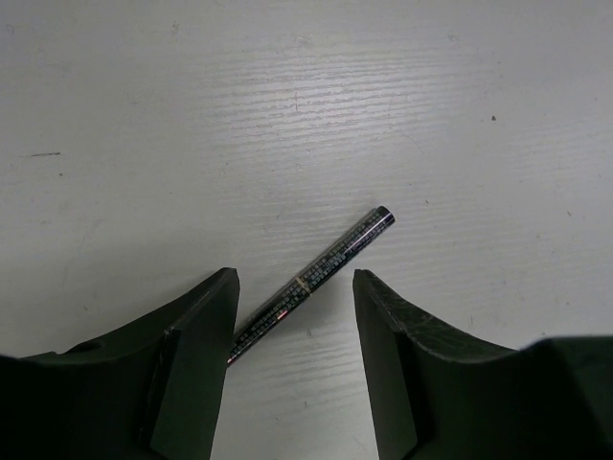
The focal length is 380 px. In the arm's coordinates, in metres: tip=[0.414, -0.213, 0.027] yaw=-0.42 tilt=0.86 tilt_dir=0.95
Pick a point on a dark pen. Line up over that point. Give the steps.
Dark pen: at (316, 283)
Spot straight below the gripper: (289, 272)
Gap right in the image ≈ 0.011 m
Gap up in the image ≈ -0.005 m
Image right, in the arm's axes = (cos(yaw), sin(yaw)) = (cos(-0.42), sin(-0.42)) = (0.913, -0.408)
Image up, in the arm's axes = (-sin(yaw), cos(yaw)) = (0.408, 0.913)
Move = gap right * image right + gap up * image up = 0.011 * (0.913, -0.408) + (-0.005) * (0.408, 0.913) = (0.008, -0.009) m
New position = tip + move = (0.414, -0.213) + (0.008, -0.009) = (0.422, -0.222) m
Length of the move = sqrt(0.008^2 + (-0.009)^2) = 0.012 m
Already lined up (within 0.02 m)? 0.012 < 0.02, so yes
